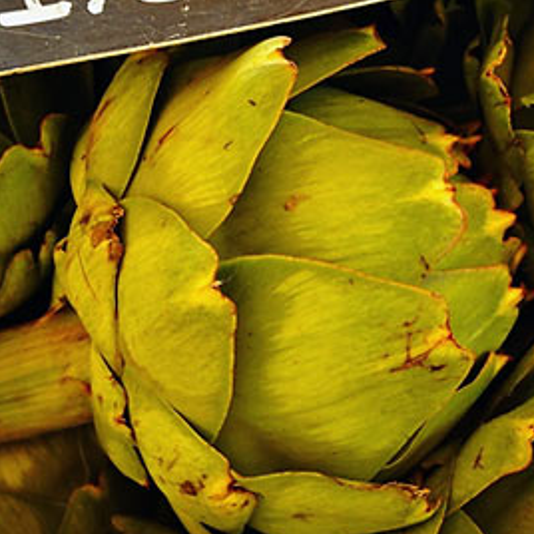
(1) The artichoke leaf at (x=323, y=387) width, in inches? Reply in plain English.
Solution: 2.0 inches
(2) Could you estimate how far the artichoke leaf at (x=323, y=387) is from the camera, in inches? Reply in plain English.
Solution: It's roughly 14.0 inches from the lens.
